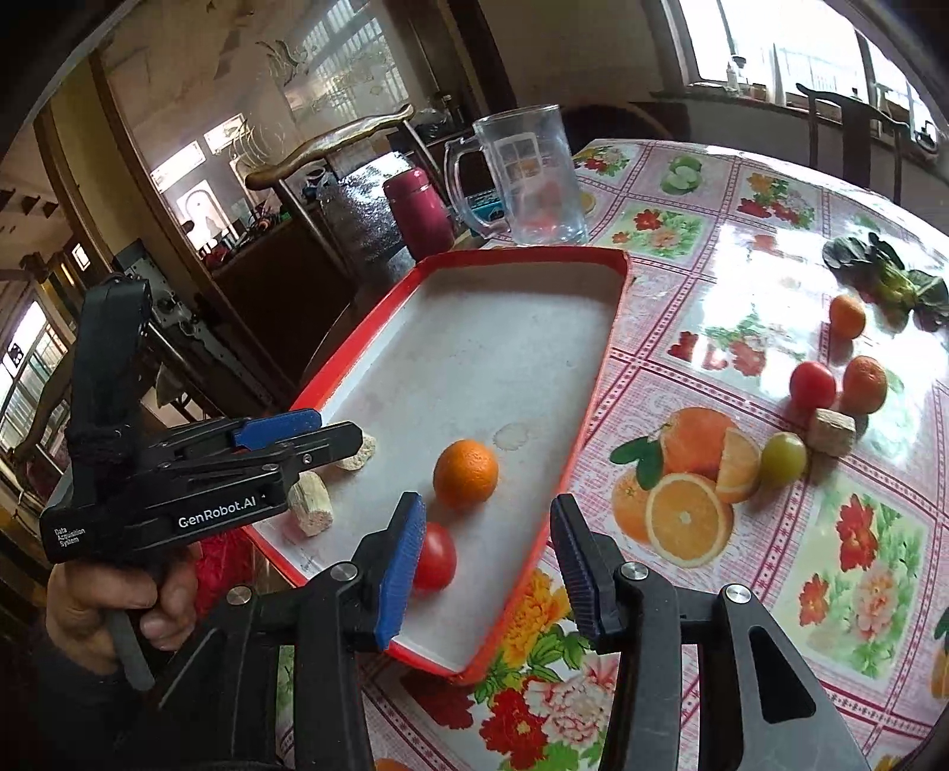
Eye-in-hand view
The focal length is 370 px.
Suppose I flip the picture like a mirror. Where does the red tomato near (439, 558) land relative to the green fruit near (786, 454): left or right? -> right
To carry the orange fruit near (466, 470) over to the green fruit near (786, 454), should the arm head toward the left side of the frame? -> no
